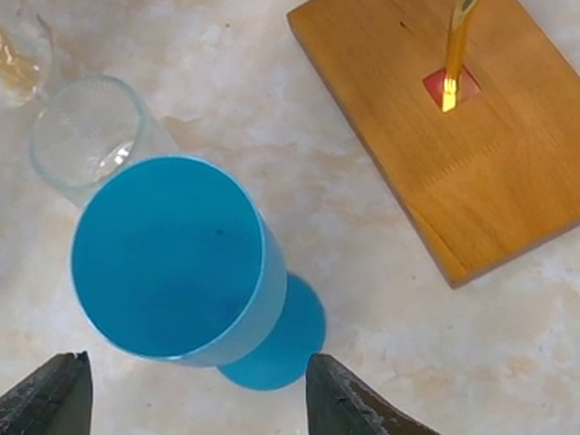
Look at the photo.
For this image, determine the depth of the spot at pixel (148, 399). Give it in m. About 0.414 m from the camera.
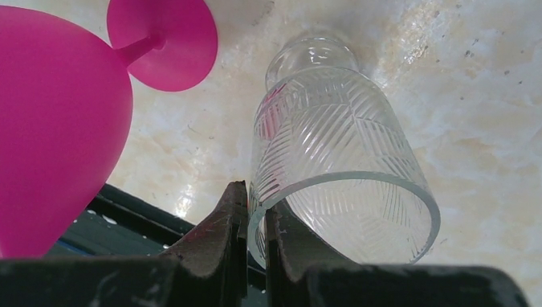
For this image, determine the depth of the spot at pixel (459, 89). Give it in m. About 0.203 m from the camera.
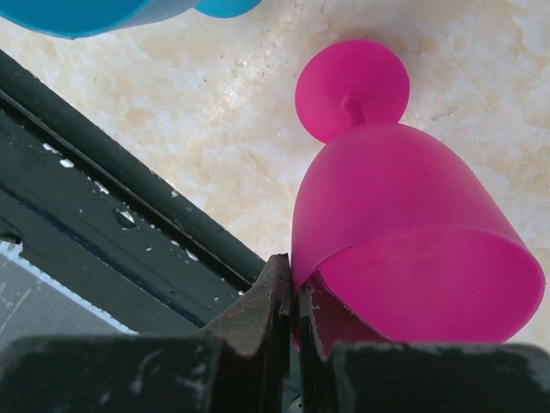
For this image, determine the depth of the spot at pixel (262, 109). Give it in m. About 0.275 m from the camera.
